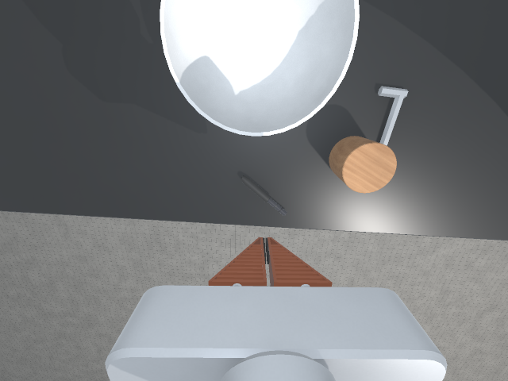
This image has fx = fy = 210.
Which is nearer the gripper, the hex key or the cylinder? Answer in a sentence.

Given the cylinder and the hex key, the closer one to the gripper is the cylinder.

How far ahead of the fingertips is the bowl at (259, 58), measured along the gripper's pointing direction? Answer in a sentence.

The remaining forward travel before the fingers are even with the bowl is 4.0 inches.

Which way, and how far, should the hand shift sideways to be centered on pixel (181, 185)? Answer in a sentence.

The lateral offset of pixel (181, 185) from the gripper fingertips is 3.8 inches to the left.

